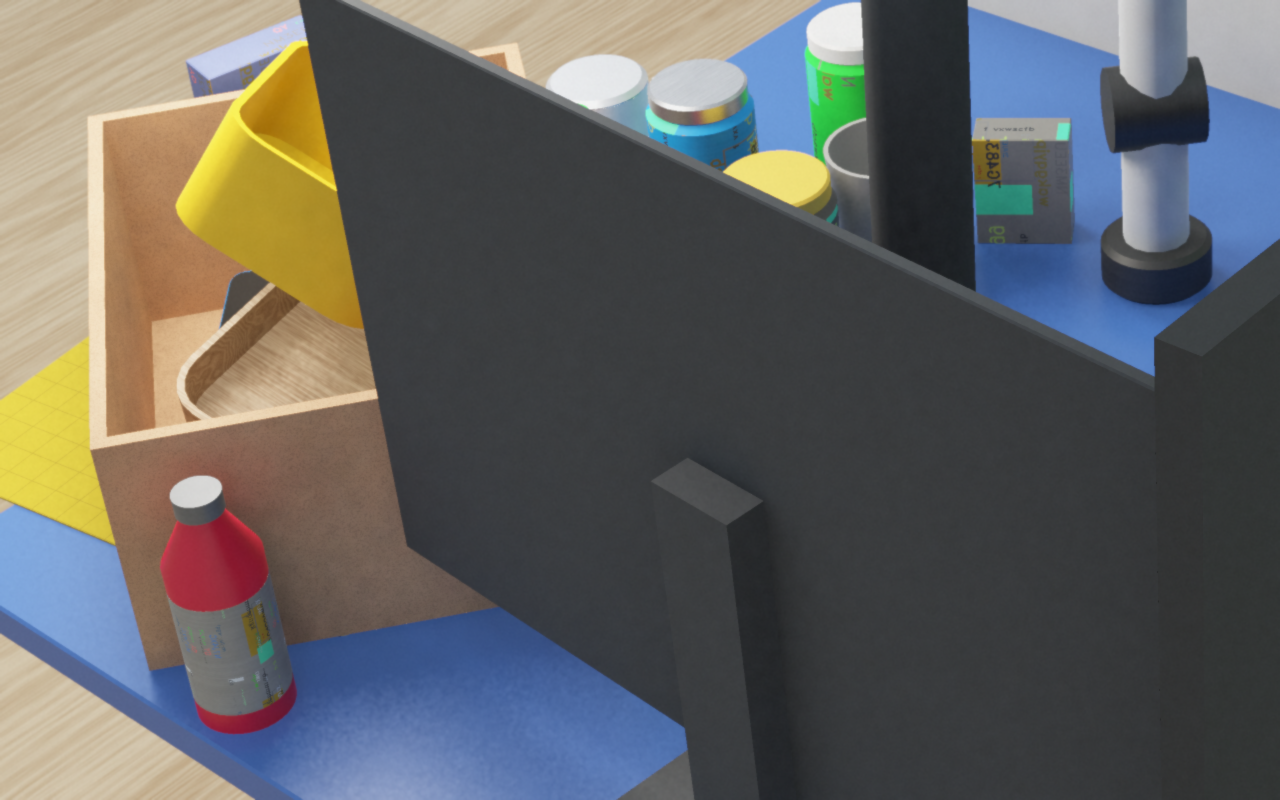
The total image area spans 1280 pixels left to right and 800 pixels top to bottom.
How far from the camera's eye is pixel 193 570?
1758mm

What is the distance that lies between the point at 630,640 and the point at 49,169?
7.866ft

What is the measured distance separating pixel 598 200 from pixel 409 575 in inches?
17.88

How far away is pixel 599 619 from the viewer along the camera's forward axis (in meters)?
1.682

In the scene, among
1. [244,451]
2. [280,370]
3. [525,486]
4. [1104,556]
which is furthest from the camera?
[280,370]

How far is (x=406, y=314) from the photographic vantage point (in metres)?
1.687

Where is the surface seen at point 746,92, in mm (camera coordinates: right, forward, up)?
(73, 2084, 210)

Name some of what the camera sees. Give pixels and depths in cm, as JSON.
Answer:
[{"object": "box", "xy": [1024, 180], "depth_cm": 212.7}]

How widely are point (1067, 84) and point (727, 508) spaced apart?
3.072 feet

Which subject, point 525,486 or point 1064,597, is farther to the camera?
point 525,486

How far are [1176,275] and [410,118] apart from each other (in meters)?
0.682

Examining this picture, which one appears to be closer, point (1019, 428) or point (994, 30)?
point (1019, 428)

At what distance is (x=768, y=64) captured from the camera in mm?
2408

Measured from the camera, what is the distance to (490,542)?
1.739 m

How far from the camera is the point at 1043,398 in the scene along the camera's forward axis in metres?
1.285

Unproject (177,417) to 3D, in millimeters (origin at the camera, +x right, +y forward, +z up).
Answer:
(-317, 2092, -12)

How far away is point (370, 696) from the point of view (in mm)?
1837

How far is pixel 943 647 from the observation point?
143.2cm
